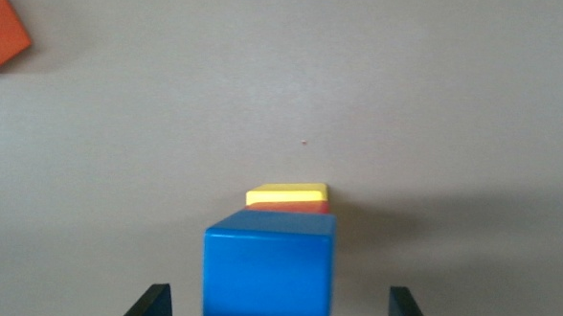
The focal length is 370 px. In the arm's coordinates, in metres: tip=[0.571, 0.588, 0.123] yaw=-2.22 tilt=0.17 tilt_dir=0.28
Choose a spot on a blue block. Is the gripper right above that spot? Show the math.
Blue block: at (270, 281)
Going straight down, the gripper lands at: (284, 296)
Error right in the picture ≈ 0.000 m
Error up in the picture ≈ 0.015 m
Picture right, in the arm's axes = (cos(yaw), sin(yaw)) = (cos(-2.22), sin(-2.22)) = (-0.605, -0.797)
Picture up, in the arm's axes = (-sin(yaw), cos(yaw)) = (0.797, -0.605)
Move = error right × picture right + error up × picture up = 0.000 × (-0.605, -0.797) + 0.015 × (0.797, -0.605) = (0.012, -0.009) m
New position = tip + move = (0.571, 0.588) + (0.012, -0.009) = (0.583, 0.579) m
Distance to move = √(0.012² + (-0.009)²) = 0.015 m
Lined up (within 0.02 m)? 0.015 < 0.02, so yes
